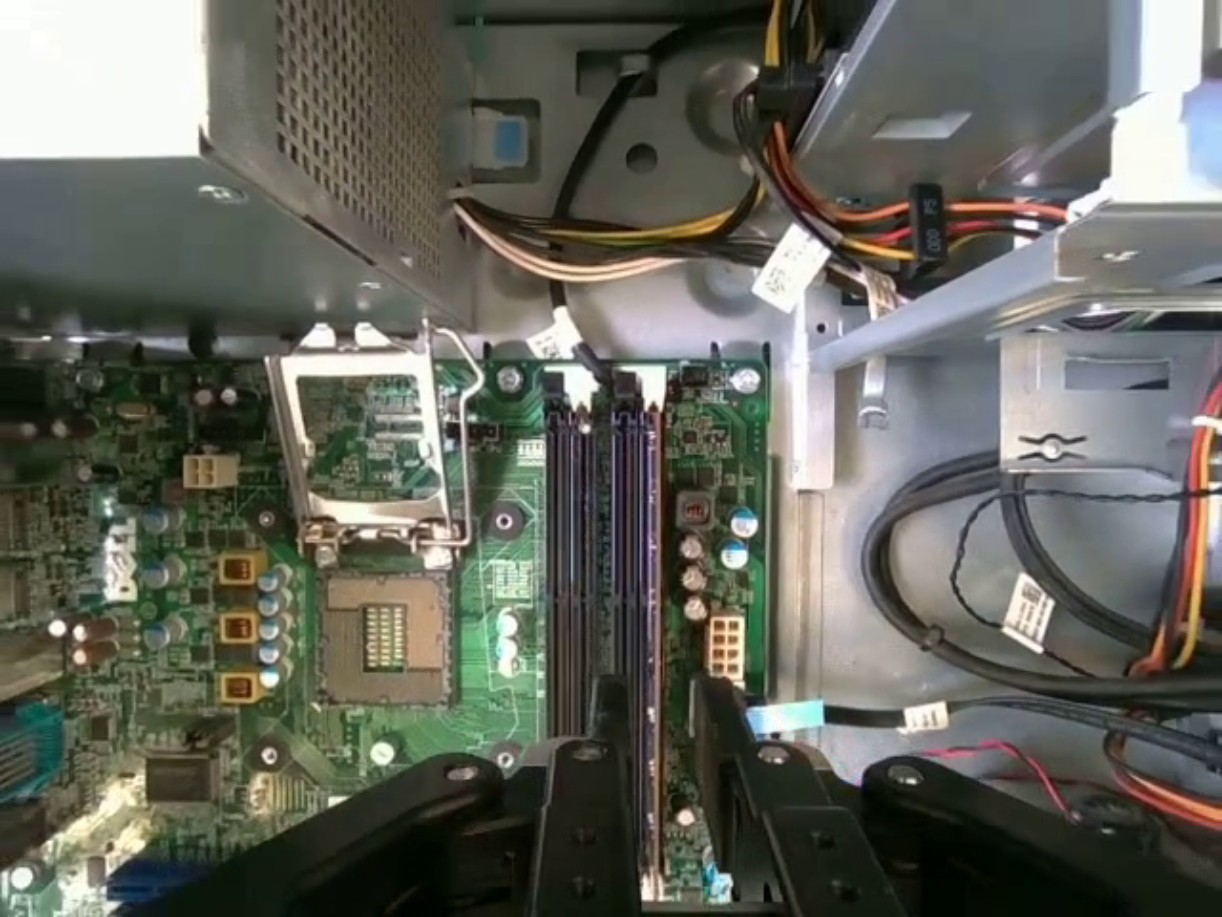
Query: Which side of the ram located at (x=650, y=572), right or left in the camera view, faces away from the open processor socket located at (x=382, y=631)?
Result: Right.
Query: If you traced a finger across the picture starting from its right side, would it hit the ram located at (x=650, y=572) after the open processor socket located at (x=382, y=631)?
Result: No.
